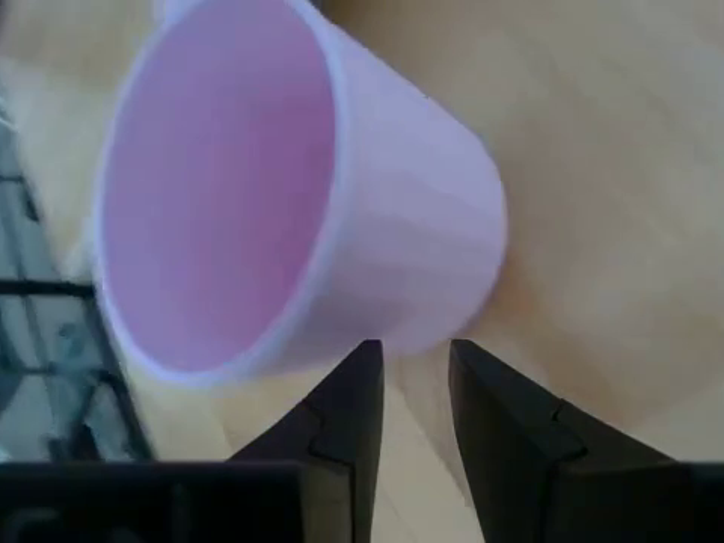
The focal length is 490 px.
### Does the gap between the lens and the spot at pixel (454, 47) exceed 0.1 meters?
Yes

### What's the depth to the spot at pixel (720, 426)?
0.119 meters

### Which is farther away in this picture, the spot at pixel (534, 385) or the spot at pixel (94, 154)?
The spot at pixel (94, 154)

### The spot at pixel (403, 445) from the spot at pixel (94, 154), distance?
0.188 meters

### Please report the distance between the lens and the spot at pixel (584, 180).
0.143 meters

